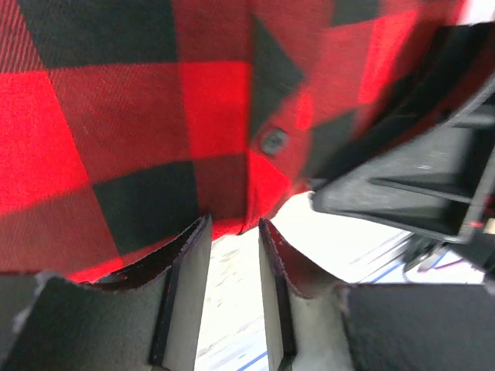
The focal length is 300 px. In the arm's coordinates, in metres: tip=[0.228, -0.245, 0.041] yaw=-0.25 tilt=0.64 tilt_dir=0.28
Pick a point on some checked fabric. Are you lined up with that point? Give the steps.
Checked fabric: at (141, 106)
Where the gripper would land if lowered vertically: (227, 215)
Error right in the picture ≈ -0.032 m
Error up in the picture ≈ 0.062 m
Picture right, in the arm's axes = (cos(yaw), sin(yaw)) = (cos(-0.25), sin(-0.25)) = (0.969, -0.247)
Picture up, in the arm's axes = (-sin(yaw), cos(yaw)) = (0.247, 0.969)
Move = error right × picture right + error up × picture up = -0.032 × (0.969, -0.247) + 0.062 × (0.247, 0.969) = (-0.016, 0.068) m
Goal = tip + move = (0.228, -0.245) + (-0.016, 0.068) = (0.212, -0.177) m
Length of the move = √((-0.016)² + 0.068²) = 0.070 m
Lined up (within 0.02 m)? 0.070 ≥ 0.02, so no
